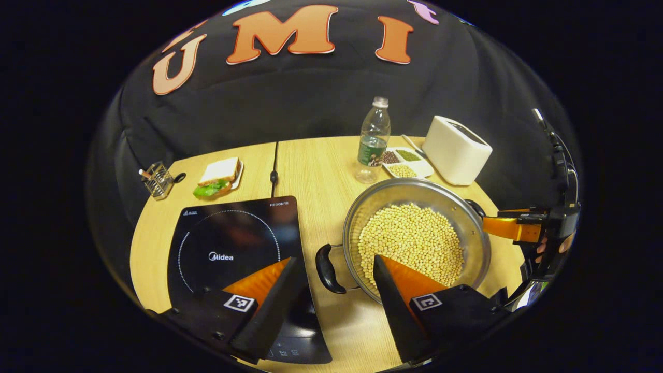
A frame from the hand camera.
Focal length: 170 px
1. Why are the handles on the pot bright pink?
They're not pink; they're black.
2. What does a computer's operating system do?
It manages the computer's hardware and lets other programs run on it.
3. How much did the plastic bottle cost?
I can't tell its price.
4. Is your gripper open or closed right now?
It's open.
5. distance from camera to the cooktop at <233, 248>? No need to be exact.
The camera is 0.20 m from the cooktop at <233, 248>.
